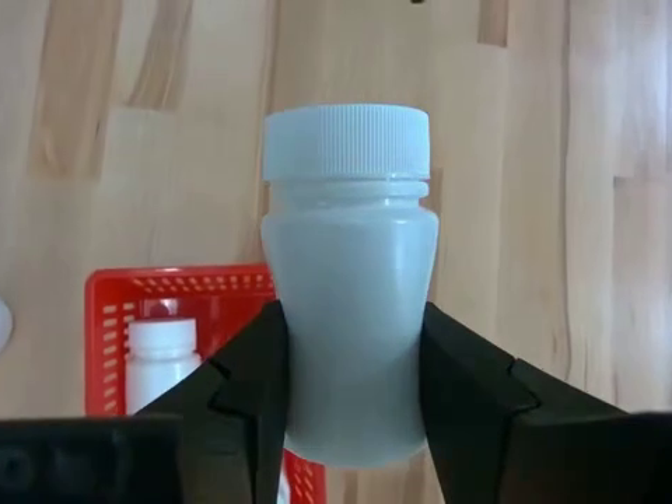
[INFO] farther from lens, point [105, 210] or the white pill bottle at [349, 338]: Point [105, 210]
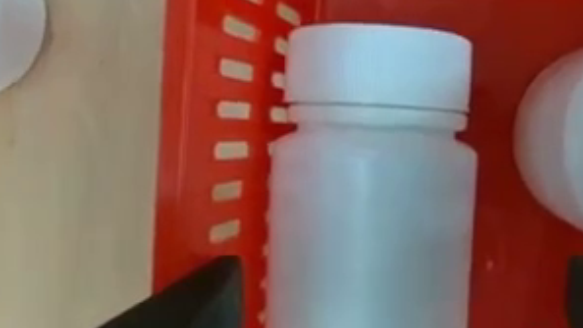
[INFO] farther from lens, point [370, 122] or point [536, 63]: Point [536, 63]
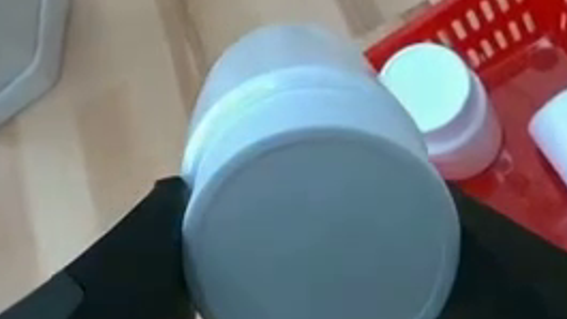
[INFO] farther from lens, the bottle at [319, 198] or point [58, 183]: Point [58, 183]
